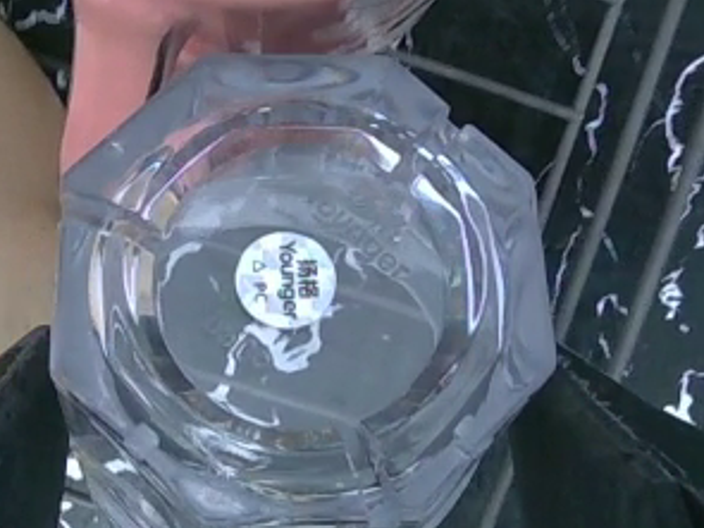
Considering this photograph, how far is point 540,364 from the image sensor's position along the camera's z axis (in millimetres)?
122

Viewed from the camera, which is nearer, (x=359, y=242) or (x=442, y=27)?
(x=359, y=242)

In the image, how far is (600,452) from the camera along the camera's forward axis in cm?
10.1

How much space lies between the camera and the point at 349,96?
0.393 feet

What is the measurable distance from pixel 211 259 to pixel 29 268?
0.255 ft

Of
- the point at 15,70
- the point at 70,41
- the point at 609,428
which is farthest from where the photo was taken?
the point at 70,41

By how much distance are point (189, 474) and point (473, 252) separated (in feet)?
0.146

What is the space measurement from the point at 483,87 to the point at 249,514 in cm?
15.2

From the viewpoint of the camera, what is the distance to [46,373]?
120 millimetres

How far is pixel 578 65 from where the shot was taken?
257 mm

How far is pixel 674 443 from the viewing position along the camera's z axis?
0.097m

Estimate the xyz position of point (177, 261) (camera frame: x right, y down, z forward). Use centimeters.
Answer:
(-2.1, 0.0, 11.3)

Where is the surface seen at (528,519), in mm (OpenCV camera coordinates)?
(25, 36, 134)

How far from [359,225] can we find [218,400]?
1.06 inches

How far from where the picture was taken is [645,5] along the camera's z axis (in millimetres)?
257

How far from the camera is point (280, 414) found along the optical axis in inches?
4.39

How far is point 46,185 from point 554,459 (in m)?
0.118

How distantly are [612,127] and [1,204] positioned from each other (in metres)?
0.164

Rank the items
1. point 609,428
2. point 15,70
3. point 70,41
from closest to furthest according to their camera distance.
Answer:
point 609,428, point 15,70, point 70,41

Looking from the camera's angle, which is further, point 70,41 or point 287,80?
point 70,41

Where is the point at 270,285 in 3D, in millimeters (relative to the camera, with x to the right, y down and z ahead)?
(-10, 2, 111)

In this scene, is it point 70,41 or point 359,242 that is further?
point 70,41

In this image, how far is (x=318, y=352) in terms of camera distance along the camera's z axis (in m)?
0.111
